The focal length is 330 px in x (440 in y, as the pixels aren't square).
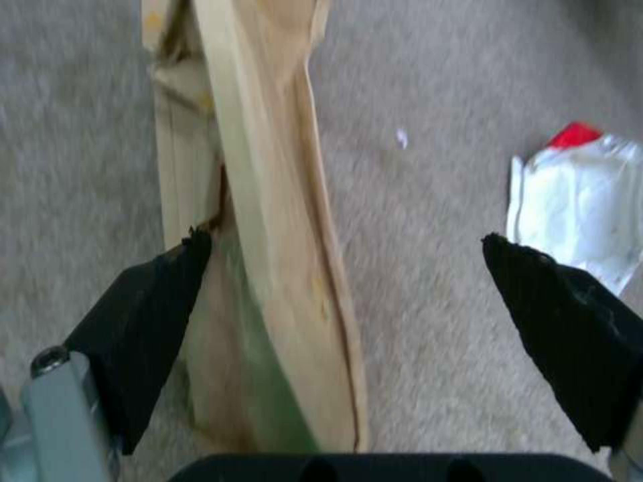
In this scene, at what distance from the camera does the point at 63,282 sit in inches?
4.69

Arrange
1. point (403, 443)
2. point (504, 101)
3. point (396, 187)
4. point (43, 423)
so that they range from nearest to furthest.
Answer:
point (43, 423)
point (403, 443)
point (396, 187)
point (504, 101)

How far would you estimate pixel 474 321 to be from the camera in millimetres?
211

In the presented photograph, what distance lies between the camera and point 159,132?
13.5cm

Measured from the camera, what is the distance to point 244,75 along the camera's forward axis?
0.079 metres

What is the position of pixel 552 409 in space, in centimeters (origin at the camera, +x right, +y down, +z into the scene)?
(16.2, 8.9, 22.9)

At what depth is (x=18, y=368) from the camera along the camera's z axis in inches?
4.32

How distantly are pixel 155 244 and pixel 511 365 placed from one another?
222 millimetres

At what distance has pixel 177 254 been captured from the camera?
3.90 inches

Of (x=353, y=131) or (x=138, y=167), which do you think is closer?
(x=138, y=167)

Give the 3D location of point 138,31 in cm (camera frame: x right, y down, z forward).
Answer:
(-8.6, -7.4, 15.2)

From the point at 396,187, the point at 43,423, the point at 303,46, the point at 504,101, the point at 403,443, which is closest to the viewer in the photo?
the point at 43,423

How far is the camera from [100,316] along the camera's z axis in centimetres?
7.5

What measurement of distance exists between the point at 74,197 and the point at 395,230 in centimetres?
15.6

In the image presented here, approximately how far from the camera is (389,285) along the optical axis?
0.186 m

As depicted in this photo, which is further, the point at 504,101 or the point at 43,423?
the point at 504,101

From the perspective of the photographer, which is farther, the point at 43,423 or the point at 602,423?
the point at 602,423

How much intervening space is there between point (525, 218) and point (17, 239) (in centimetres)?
29.0

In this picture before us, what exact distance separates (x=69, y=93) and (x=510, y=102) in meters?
0.308

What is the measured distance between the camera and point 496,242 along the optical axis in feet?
0.382

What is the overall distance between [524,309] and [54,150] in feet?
0.569

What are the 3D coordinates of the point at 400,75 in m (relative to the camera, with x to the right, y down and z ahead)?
(0.054, -0.086, 0.225)

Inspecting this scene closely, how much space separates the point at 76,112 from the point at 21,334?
67 millimetres
